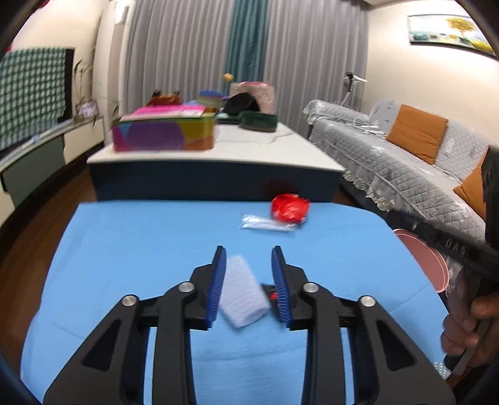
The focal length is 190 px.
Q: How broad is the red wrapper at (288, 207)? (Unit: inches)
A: 2.9
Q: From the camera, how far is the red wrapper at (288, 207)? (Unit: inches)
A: 14.5
